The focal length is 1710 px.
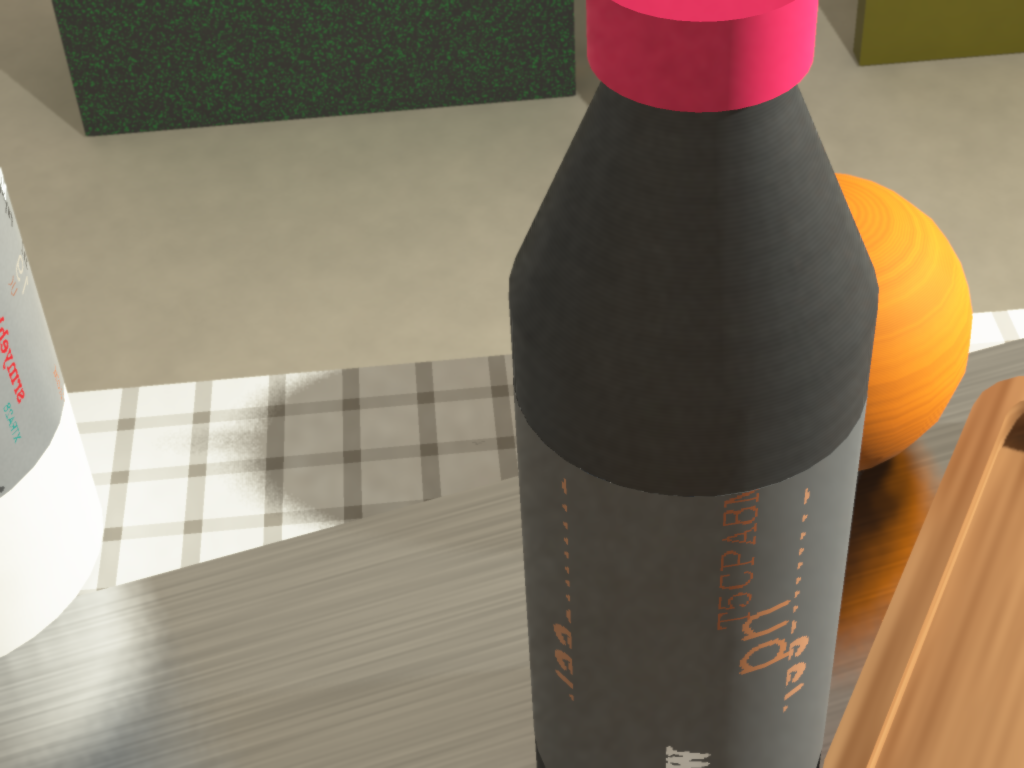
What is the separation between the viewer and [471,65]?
2.05 m

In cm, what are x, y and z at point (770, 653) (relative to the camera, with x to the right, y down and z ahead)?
(4.1, 4.3, 27.4)

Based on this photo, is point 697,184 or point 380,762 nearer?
point 697,184

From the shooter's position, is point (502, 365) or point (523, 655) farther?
point (502, 365)

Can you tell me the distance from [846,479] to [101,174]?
184.9 centimetres

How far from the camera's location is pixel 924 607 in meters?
0.34

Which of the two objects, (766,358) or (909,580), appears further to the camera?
(909,580)

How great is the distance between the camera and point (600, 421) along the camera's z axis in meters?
0.24

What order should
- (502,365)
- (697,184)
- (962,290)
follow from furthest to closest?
(502,365) → (962,290) → (697,184)

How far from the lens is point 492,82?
2064mm

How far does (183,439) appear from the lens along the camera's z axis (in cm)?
41.1

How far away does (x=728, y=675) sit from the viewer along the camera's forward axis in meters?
0.27

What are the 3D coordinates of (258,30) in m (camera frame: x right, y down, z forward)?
(-0.294, -0.410, 1.991)

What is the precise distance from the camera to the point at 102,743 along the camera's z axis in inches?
13.61

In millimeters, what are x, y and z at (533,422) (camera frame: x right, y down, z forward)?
(3, 6, 257)

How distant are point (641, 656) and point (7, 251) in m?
0.15

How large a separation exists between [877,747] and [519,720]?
2.79 inches

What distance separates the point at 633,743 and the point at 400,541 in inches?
4.23

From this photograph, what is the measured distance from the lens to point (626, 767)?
11.58 inches

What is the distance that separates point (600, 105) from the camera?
231 millimetres

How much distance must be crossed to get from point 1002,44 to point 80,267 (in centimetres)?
113.5

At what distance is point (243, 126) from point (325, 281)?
330 mm

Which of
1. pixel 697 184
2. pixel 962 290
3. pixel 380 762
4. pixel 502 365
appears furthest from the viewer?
pixel 502 365
